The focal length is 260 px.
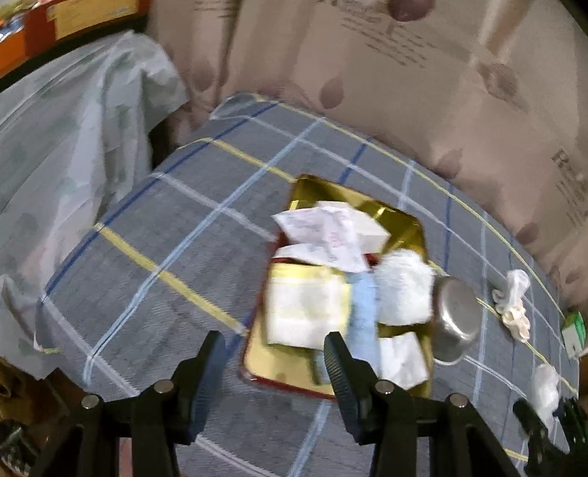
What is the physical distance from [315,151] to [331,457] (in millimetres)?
433

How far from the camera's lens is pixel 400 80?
39.8 cm

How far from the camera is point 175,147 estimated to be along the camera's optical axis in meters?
0.769

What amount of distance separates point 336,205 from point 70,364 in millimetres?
335

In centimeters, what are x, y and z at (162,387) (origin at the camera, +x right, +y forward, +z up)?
(-4.3, 6.6, -4.8)

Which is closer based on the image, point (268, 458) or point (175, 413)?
point (175, 413)

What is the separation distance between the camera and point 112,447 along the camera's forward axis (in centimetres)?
4.4

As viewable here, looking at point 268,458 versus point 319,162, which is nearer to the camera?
point 268,458

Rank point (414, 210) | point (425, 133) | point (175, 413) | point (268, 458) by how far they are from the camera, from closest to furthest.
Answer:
1. point (175, 413)
2. point (268, 458)
3. point (414, 210)
4. point (425, 133)

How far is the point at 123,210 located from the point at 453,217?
0.545m

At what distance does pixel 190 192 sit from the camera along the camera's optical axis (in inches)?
12.13

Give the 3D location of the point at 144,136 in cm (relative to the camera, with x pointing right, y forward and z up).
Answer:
(-45.1, 65.7, 33.3)

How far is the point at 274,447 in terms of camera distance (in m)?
0.165

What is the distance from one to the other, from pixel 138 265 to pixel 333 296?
0.196 metres

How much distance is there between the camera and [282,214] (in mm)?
249

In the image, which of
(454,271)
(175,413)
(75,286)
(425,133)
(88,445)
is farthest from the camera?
(425,133)

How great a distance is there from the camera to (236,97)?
1.614 feet

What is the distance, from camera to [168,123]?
717 mm

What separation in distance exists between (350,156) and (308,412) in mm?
406

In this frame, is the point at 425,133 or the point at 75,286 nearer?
the point at 75,286

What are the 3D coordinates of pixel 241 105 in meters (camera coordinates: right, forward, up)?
(-0.105, 0.489, 0.285)

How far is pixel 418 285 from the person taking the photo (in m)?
0.231

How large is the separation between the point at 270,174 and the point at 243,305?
201mm
